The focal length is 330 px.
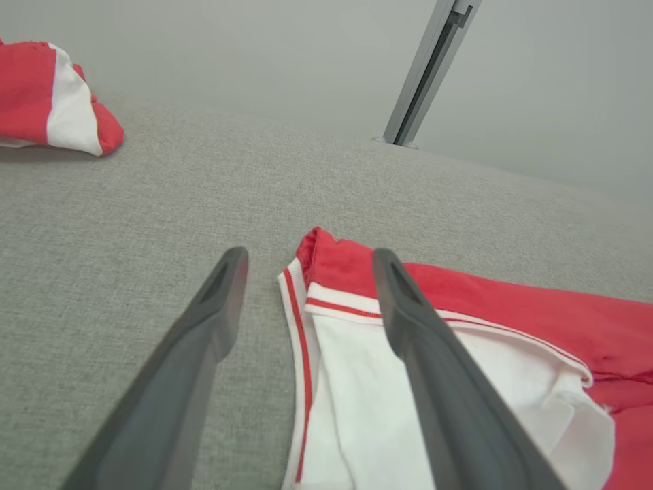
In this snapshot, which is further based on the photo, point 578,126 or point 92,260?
point 578,126

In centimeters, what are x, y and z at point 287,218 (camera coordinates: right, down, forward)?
(-2.9, -2.0, 24.9)

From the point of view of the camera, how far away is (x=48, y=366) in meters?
0.146

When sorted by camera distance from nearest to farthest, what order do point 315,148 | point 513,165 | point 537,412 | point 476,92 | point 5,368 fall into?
point 5,368, point 537,412, point 315,148, point 476,92, point 513,165

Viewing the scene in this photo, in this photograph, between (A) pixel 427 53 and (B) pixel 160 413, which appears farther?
(A) pixel 427 53

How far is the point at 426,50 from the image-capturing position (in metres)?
0.591

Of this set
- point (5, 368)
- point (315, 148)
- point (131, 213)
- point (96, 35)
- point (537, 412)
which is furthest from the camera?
point (96, 35)

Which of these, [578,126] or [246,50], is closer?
[246,50]

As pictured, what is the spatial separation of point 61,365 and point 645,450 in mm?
299

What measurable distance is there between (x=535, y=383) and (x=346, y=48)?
1.916 feet

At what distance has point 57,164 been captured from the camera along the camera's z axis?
0.236m

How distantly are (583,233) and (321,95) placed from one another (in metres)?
0.488

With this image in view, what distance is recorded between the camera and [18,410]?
13.2 centimetres

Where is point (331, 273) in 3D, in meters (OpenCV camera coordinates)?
(0.003, 0.018, 0.210)

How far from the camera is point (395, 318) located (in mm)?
82

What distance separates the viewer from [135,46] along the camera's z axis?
0.556 metres

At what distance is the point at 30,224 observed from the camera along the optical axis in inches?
7.64

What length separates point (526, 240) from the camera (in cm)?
30.6

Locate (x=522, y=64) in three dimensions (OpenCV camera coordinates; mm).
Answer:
(373, -342, 616)

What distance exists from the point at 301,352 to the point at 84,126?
22.4 cm

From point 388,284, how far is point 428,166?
32.7 cm

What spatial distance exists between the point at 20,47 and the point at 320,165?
245mm

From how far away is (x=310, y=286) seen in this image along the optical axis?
20.0cm
